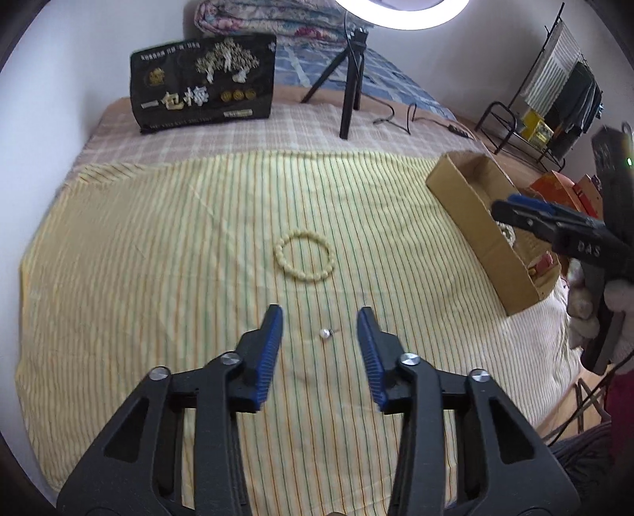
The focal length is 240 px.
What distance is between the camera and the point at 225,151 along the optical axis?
0.300m

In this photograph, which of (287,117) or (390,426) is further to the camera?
(287,117)

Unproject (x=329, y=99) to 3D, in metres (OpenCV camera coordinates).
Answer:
(0.025, -0.323, 0.452)

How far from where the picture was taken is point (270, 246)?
23.9 centimetres

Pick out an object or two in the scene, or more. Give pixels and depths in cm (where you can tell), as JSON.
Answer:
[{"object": "clothes rack", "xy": [555, 91]}, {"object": "cream bead bracelet", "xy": [304, 258]}, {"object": "small pearl stud earring", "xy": [326, 334], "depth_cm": 20.4}, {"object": "yellow striped cloth", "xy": [159, 258], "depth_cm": 20.1}]

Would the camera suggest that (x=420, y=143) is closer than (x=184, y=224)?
No

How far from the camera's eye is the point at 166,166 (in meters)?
0.257

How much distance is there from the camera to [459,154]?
329mm

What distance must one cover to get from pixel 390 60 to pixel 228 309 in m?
1.823

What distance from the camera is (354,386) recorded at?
18.8cm

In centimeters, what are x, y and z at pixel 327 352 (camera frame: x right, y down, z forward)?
(0.8, 8.8, 19.9)

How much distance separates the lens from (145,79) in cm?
22.6

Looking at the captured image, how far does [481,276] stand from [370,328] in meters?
0.271

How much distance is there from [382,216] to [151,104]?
0.381 meters

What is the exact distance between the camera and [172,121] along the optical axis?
29.8 cm

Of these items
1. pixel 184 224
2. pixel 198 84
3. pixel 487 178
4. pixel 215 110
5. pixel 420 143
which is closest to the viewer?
pixel 184 224

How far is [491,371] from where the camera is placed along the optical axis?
0.698ft

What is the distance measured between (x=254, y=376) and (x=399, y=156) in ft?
1.270
